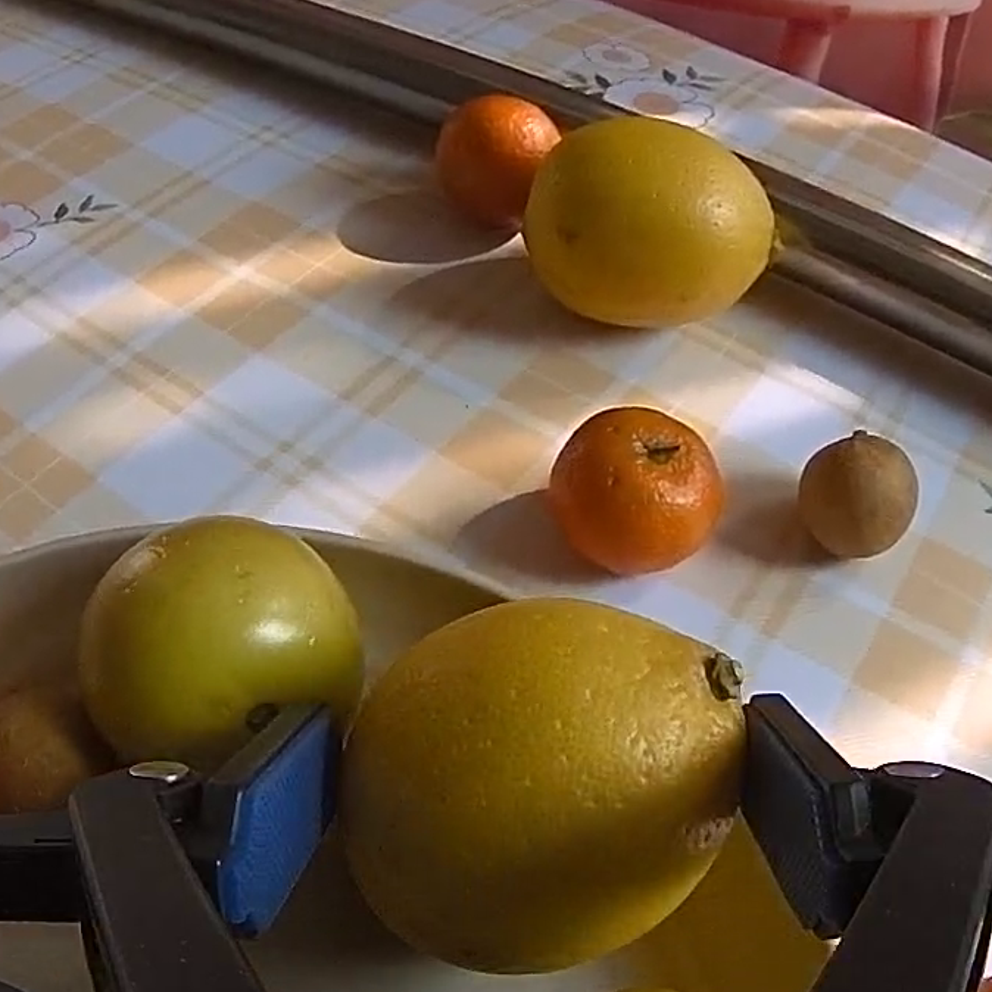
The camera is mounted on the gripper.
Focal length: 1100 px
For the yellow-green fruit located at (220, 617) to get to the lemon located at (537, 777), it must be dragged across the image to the right.
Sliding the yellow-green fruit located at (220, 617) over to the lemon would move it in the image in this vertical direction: down.
